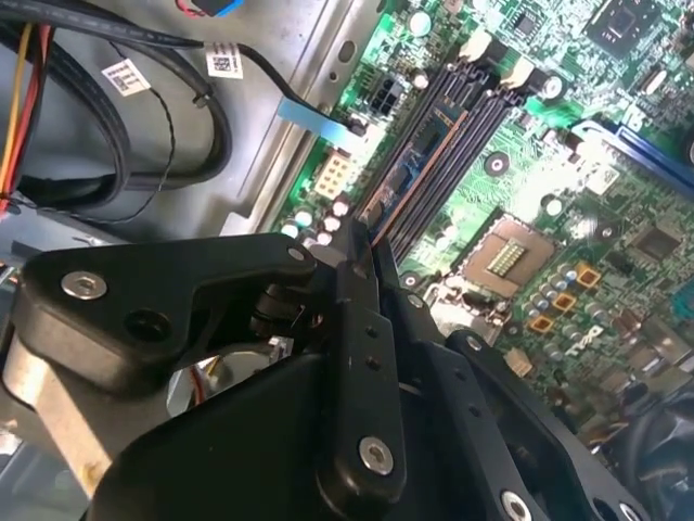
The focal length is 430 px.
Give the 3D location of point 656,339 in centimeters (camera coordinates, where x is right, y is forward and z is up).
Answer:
(18.3, 25.0, -4.7)

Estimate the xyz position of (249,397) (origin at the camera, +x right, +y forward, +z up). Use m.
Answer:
(-0.016, 0.072, -0.023)

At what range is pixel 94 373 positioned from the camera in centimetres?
6.5

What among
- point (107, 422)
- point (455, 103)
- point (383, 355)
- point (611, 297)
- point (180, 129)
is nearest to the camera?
point (107, 422)

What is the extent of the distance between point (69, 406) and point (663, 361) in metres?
0.30

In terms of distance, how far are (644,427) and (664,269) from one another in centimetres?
8.6

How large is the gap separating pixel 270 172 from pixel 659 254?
0.694 ft

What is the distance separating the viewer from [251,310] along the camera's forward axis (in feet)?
0.35

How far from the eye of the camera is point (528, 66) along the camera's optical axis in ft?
0.54

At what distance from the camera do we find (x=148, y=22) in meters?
0.18

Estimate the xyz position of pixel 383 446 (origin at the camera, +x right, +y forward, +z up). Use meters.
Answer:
(0.006, 0.064, -0.028)

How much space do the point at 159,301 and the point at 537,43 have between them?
0.18 metres

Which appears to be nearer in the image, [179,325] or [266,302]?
[179,325]

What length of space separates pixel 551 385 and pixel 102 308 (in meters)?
0.29

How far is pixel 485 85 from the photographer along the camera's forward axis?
17.7 cm

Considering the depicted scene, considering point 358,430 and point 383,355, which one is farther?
point 383,355

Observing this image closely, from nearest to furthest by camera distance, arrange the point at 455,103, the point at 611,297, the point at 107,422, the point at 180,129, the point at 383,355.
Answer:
the point at 107,422
the point at 383,355
the point at 455,103
the point at 180,129
the point at 611,297

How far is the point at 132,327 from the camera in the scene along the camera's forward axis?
0.226ft

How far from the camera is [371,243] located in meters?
0.15

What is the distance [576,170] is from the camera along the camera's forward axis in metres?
0.21

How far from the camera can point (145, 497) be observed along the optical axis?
51 mm

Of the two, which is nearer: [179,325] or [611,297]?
[179,325]

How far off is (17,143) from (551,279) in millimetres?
248
